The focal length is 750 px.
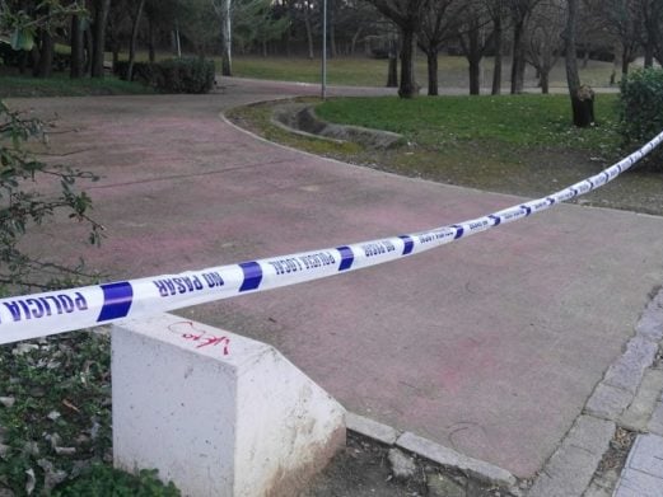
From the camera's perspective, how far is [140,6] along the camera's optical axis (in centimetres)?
2539

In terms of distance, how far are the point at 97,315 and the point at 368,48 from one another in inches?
2599

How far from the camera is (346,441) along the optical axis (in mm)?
3286

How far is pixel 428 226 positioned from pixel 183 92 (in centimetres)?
1838

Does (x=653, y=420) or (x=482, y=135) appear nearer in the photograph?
(x=653, y=420)

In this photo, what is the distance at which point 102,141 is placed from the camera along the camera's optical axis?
11.4 meters

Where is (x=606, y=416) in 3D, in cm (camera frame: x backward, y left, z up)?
(-371, -135, -82)

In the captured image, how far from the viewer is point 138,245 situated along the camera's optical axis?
6110 millimetres

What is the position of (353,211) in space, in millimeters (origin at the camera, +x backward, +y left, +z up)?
(-7599, -218, 375)

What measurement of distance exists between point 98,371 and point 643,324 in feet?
11.2

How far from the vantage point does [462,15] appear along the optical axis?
25.7 metres

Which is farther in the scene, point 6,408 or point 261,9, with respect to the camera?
point 261,9

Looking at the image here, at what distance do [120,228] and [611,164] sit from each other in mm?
6802

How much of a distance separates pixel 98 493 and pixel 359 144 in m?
9.47

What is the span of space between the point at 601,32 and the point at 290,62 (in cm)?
2597

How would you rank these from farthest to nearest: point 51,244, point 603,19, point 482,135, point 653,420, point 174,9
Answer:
point 603,19 > point 174,9 > point 482,135 > point 51,244 > point 653,420

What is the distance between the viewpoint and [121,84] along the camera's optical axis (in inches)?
897

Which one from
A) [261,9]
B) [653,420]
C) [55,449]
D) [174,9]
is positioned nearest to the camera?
[55,449]

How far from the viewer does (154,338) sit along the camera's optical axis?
2.66 m

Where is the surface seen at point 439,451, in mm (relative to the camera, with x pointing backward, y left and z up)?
(-3245, -467, -880)

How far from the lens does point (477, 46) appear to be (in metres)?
29.1

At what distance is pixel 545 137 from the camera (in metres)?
12.1
